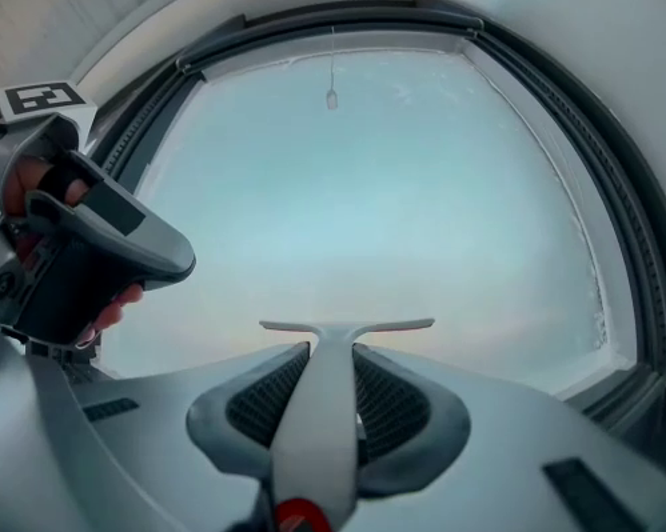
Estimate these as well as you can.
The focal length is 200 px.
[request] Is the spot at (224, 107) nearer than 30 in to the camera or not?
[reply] Yes.
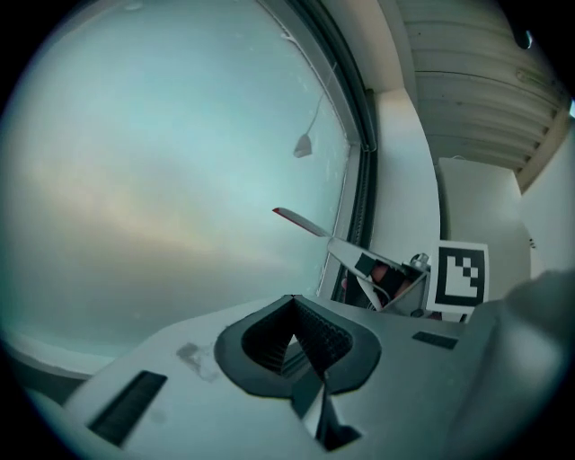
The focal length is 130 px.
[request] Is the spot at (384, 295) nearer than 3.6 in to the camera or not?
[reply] No.
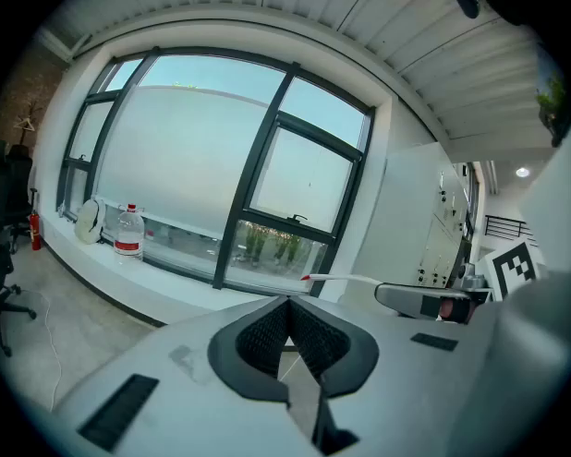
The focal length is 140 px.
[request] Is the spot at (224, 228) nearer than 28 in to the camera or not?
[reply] No.
